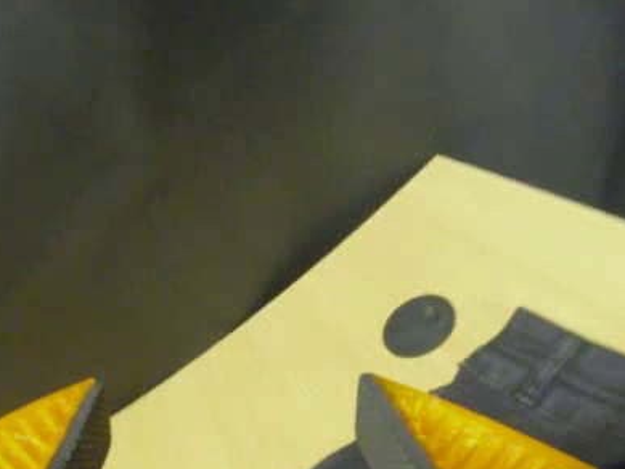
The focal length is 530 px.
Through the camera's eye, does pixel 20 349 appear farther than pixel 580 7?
No

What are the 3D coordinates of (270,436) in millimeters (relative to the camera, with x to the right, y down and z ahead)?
(-25, 165, 350)

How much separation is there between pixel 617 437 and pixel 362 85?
337 mm

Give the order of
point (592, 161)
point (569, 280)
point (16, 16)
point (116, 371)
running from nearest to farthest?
1. point (16, 16)
2. point (569, 280)
3. point (116, 371)
4. point (592, 161)

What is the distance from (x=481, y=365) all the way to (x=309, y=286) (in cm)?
19.2

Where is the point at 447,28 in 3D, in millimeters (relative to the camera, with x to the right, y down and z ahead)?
(125, -200, 414)

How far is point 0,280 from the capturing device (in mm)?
304

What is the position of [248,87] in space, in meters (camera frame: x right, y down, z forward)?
(-0.044, -0.118, 0.353)

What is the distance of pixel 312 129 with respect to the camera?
1.309 ft

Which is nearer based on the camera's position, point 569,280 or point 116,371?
point 569,280

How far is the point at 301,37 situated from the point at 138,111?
14.3 cm

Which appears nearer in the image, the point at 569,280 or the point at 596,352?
the point at 596,352

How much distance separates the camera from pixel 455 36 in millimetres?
419

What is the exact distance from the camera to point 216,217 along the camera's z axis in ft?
1.226

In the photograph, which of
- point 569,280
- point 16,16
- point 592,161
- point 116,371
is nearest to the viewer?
point 16,16

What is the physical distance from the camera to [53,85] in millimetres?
267

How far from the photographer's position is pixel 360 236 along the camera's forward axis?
17.81 inches

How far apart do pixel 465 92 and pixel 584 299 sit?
0.245m

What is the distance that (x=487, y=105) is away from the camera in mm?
456

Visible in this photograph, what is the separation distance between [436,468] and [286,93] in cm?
33.0

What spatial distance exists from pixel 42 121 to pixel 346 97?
23.4cm

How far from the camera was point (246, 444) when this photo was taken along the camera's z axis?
0.354 metres

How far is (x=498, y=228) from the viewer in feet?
1.230
